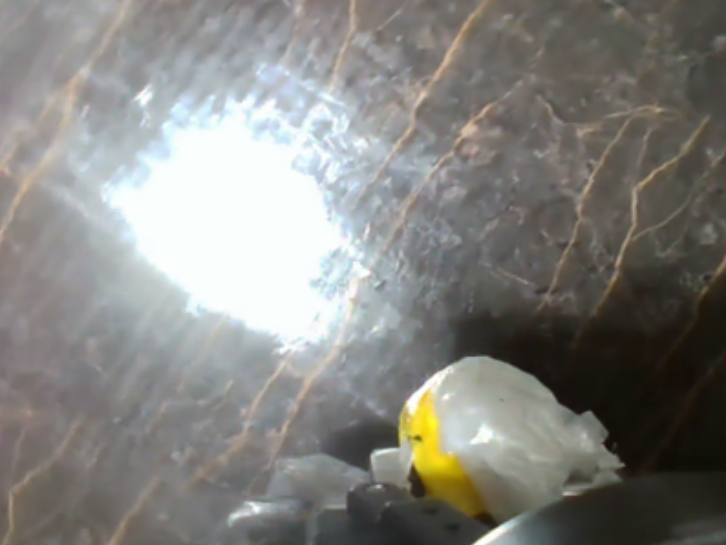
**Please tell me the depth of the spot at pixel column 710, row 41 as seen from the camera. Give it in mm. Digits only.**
357

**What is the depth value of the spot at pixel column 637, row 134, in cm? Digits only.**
35.6

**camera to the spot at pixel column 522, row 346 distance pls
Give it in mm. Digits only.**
357

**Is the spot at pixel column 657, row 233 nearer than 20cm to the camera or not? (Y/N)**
N

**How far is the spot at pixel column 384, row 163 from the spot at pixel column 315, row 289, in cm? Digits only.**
6.2

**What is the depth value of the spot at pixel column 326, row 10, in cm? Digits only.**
35.3

